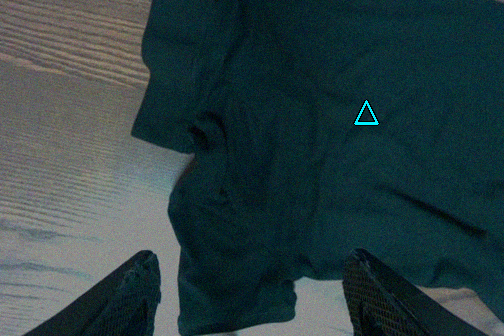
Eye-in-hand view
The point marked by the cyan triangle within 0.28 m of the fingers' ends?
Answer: Nope
